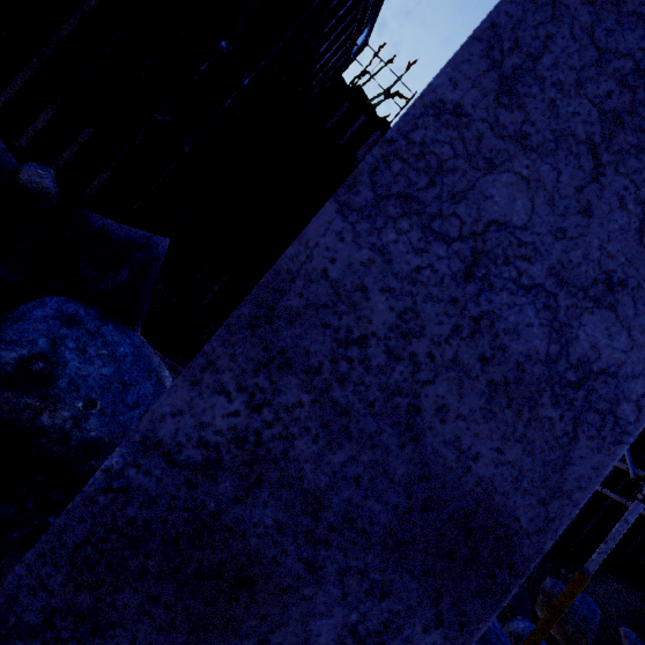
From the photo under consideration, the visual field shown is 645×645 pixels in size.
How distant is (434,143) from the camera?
538 millimetres

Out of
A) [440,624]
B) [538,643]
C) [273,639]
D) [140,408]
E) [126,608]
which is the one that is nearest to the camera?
[126,608]

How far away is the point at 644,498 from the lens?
3.54 metres

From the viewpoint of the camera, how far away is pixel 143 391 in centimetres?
317

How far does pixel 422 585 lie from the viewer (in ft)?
1.84

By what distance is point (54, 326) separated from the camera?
99.9 inches

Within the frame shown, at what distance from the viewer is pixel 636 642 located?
8.06 meters

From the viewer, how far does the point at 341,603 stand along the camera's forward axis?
0.54 metres

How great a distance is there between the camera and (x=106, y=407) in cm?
276

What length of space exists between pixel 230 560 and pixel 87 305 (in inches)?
119

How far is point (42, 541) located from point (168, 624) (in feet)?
0.68

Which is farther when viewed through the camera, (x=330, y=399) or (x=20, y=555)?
(x=20, y=555)

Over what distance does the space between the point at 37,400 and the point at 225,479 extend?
263 centimetres

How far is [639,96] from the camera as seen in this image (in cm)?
59

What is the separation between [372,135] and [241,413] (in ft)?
33.2

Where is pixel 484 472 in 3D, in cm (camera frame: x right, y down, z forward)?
(24, 23, 57)

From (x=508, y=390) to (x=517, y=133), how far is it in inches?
14.9

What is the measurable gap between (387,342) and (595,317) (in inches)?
13.0

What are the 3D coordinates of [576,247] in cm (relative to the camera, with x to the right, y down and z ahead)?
(38, -11, 58)

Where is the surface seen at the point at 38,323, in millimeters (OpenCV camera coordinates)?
(-1951, 4, 2447)

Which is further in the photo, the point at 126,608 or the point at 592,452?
the point at 592,452

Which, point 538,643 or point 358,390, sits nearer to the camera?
point 358,390

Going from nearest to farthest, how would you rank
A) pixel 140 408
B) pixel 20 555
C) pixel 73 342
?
pixel 20 555
pixel 73 342
pixel 140 408
